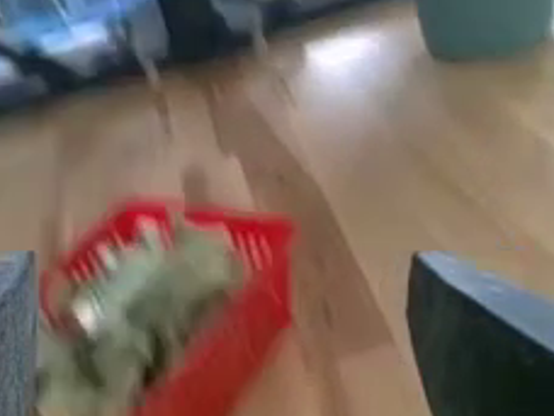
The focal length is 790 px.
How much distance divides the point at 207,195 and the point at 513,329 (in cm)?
45.8

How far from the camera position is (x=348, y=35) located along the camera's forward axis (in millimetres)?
715

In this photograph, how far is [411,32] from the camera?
68.9 cm

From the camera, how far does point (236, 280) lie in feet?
1.274

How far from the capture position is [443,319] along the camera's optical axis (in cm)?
10.1

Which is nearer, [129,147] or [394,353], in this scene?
[394,353]

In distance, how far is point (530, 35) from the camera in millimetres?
613

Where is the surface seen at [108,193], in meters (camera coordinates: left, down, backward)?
(0.125, -0.011, -0.570)

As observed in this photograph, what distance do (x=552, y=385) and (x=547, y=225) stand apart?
1.228 feet

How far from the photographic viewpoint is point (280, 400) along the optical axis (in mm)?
371

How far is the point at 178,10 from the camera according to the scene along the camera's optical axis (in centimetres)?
74.2

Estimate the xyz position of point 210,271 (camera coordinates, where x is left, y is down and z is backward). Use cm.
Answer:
(3.3, 2.9, -37.2)

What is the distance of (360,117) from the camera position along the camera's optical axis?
1.907ft

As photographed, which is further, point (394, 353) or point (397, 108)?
point (397, 108)

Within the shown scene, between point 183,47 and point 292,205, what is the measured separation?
1.021 ft

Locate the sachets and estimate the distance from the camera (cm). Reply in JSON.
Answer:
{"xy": [125, 317], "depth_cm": 35.1}

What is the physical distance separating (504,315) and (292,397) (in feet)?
0.959

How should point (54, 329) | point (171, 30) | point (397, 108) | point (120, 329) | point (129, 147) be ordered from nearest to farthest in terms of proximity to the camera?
1. point (120, 329)
2. point (54, 329)
3. point (397, 108)
4. point (129, 147)
5. point (171, 30)
